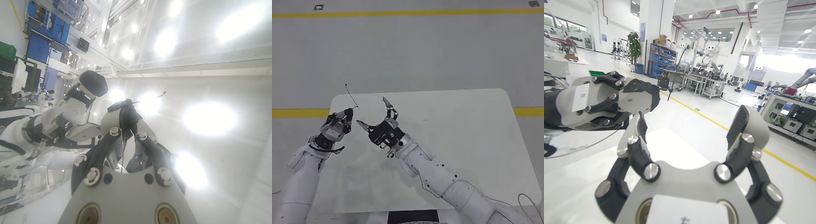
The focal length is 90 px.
In the real scene, the surface at (203, 216) and the surface at (27, 139) are separated by 2.64 meters, point to point.
A straight line from the surface at (230, 139) to the surface at (207, 58) would be 1.61 meters long.
The real-world distance between the surface at (209, 12) and the surface at (225, 219) is approximately 3.96 meters.
From the lens, the surface at (230, 139) is about 1.59 meters away.
The distance from the camera to the surface at (203, 216) comes out to 1.60 meters.
Of the pair the surface at (209, 12) and the surface at (225, 219), the one farther out is the surface at (209, 12).
Measured from the camera, the surface at (207, 58) is 1.96 meters away.
Relative to the camera, the surface at (189, 137) sits at a depth of 2.03 meters.
